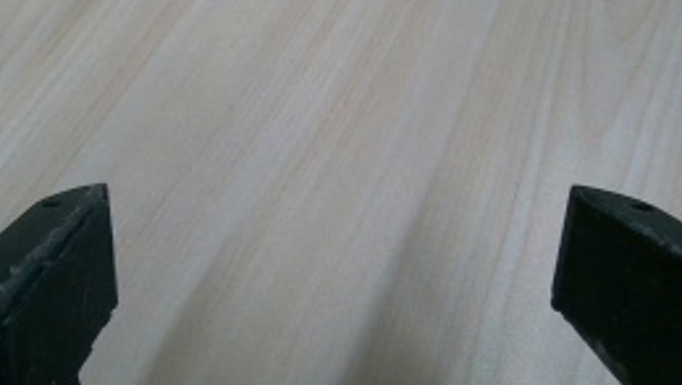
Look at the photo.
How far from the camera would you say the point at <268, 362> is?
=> 0.124 meters
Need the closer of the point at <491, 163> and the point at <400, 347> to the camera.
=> the point at <400, 347>
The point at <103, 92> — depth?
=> 0.145 meters
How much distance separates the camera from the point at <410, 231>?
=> 0.144 meters
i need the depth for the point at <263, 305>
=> 0.130 meters
